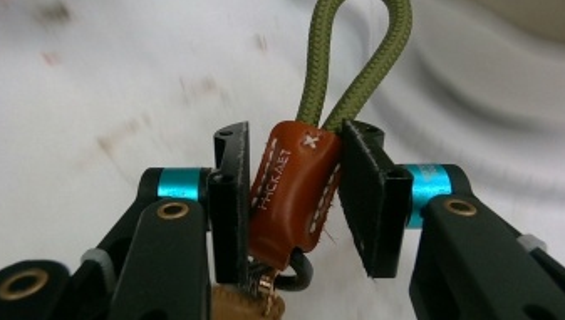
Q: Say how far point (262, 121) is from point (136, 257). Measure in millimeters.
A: 147 millimeters
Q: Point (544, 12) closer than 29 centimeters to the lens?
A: yes
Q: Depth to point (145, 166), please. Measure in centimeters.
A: 18.2 centimeters
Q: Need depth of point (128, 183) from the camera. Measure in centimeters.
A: 17.6 centimeters
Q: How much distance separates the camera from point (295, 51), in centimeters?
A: 24.1 centimeters
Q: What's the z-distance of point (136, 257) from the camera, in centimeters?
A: 6.0 centimeters
